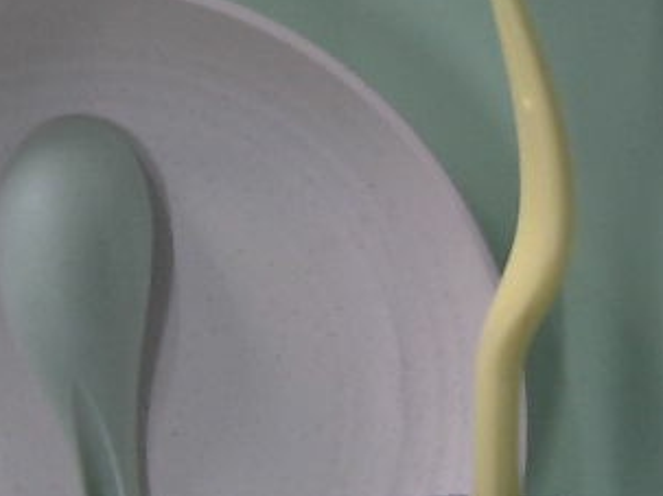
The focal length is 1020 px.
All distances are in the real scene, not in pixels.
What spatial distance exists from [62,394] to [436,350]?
0.086m

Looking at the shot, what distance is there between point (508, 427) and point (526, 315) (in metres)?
0.018

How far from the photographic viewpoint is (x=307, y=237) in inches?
9.54

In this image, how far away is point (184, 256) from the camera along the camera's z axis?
0.803 feet

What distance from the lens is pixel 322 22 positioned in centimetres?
24.2

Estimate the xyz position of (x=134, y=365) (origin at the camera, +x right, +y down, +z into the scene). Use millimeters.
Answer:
(-45, 27, 241)

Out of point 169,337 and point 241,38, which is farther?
point 169,337

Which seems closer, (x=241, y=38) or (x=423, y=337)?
(x=241, y=38)

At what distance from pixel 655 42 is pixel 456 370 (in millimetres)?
92

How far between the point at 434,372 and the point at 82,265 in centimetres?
8.4

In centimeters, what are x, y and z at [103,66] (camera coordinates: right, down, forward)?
(-5.2, -4.2, 23.6)

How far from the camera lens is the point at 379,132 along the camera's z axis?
0.219 meters

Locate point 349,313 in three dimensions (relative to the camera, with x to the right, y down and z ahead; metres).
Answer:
(0.004, 0.016, 0.244)

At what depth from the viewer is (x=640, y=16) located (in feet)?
0.775

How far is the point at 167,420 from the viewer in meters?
0.249

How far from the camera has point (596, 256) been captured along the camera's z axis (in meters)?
0.243

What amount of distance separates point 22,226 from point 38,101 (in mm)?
30

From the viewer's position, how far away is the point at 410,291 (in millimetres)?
239

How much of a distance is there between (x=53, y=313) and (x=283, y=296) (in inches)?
2.04

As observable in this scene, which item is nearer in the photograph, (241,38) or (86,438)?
(241,38)

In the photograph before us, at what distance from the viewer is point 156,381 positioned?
0.815 ft
